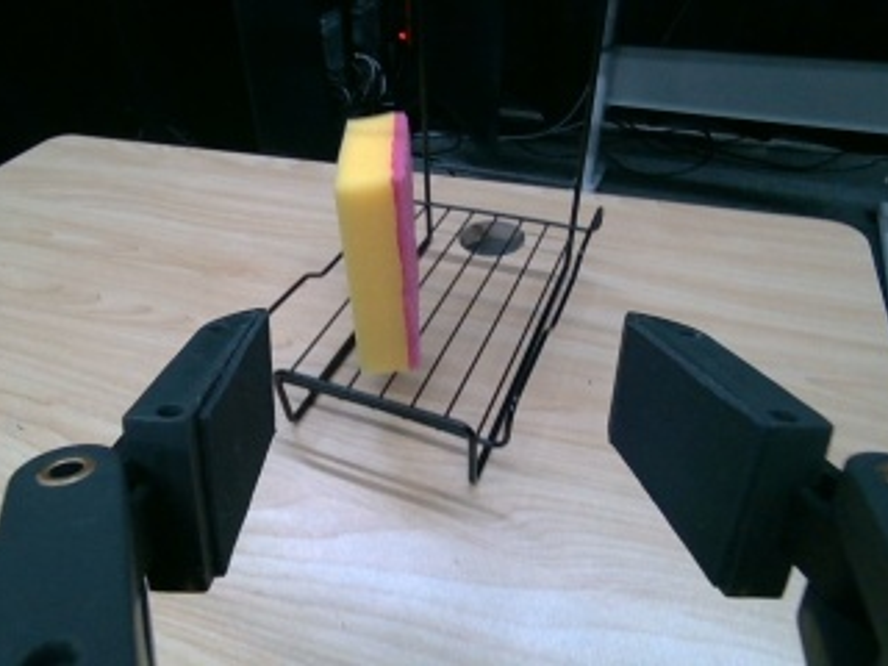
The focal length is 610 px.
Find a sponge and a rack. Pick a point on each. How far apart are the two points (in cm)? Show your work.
Sponge: at (376, 170), depth ~ 24.6 cm
Rack: at (498, 256), depth ~ 44.0 cm
Offset in the image plane ~ 8.4 cm
Depth offset = 44.0 - 24.6 = 19.4 cm
Straight-line distance = sqrt(offset in the image plane**2 + depth offset**2) = sqrt(8.4**2 + 19.4**2) = 21.1 cm
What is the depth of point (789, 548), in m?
0.069
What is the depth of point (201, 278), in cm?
45.6
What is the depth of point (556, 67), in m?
1.903
